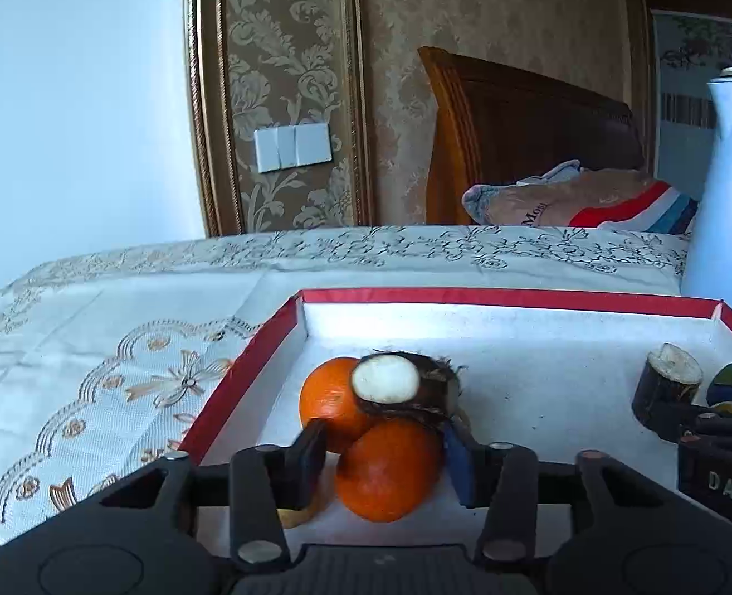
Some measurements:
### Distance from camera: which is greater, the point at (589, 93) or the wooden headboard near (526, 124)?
That's the point at (589, 93).

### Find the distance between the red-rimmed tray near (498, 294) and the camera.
That's 26.2 cm.

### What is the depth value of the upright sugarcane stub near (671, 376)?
Estimated at 16.0 cm.

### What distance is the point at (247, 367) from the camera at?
About 21.1 cm from the camera.

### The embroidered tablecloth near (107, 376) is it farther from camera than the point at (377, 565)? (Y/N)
Y.

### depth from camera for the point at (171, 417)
It's 21.5 cm away.

